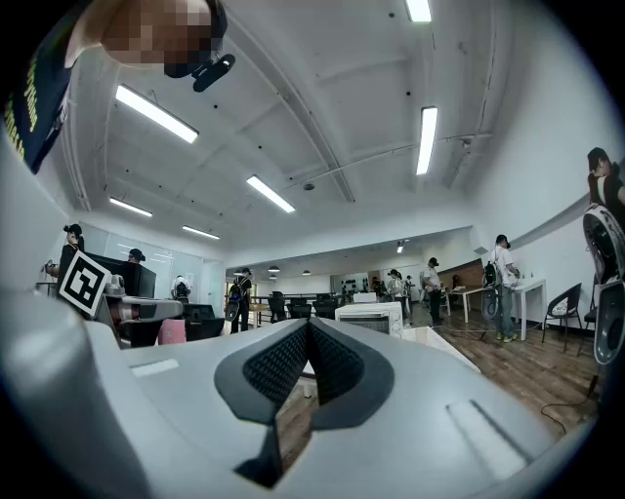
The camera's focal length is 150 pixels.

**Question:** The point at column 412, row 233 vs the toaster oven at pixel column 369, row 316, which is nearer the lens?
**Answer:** The toaster oven at pixel column 369, row 316

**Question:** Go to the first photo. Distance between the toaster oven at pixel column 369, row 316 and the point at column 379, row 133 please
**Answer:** 2.68 metres

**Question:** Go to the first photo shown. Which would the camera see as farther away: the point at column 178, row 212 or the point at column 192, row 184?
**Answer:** The point at column 178, row 212

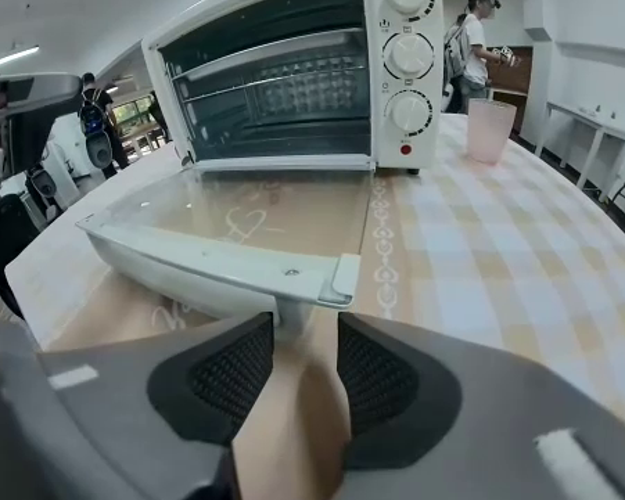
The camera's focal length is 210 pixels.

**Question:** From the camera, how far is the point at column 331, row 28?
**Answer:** 0.15 metres

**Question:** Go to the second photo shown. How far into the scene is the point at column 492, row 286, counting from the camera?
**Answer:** 0.14 metres

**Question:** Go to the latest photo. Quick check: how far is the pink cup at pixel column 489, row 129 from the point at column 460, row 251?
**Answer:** 0.24 metres

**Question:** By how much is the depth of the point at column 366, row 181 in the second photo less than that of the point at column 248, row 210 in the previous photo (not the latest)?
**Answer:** 4.05 metres

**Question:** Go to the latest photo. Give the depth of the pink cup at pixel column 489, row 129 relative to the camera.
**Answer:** 0.23 metres

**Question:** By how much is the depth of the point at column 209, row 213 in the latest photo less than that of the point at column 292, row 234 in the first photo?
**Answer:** 4.20 metres

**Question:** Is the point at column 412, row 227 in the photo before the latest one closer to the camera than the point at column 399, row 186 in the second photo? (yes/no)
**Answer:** No

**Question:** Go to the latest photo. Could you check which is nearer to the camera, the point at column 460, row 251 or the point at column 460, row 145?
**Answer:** The point at column 460, row 251

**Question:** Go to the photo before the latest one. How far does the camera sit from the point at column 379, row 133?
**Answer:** 1.95 metres

